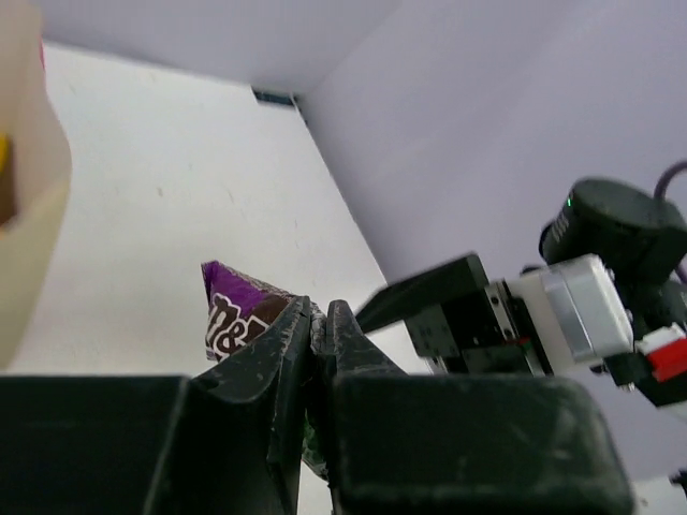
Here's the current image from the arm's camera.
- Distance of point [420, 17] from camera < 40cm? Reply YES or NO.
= NO.
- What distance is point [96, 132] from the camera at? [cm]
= 52.0
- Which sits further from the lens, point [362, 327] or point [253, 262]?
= point [253, 262]
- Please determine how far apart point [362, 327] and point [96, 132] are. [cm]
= 44.9
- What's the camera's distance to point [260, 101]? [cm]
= 79.5
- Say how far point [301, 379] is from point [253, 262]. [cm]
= 52.6
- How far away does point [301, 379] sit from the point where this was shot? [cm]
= 9.6
